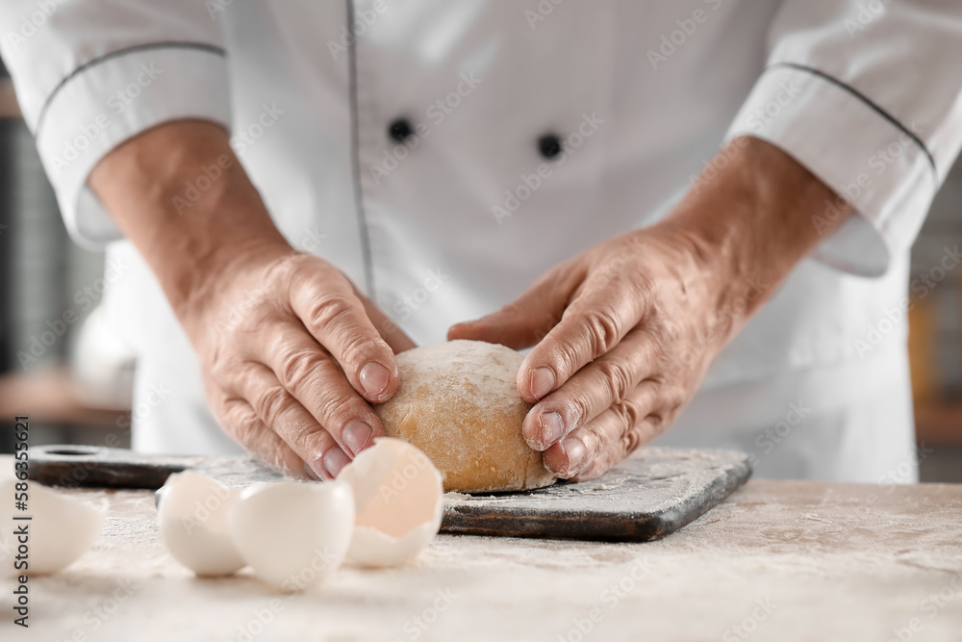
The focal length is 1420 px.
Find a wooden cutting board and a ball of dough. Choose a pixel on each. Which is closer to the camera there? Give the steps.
Wooden cutting board: at (509, 515), depth ≈ 61.3 cm
Ball of dough: at (467, 416), depth ≈ 67.8 cm
Depths: 61.3 < 67.8
Answer: wooden cutting board
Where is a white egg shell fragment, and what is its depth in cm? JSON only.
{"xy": [393, 502], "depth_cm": 58.7}
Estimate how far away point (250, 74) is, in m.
0.90
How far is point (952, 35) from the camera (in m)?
0.79
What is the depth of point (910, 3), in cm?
80.1
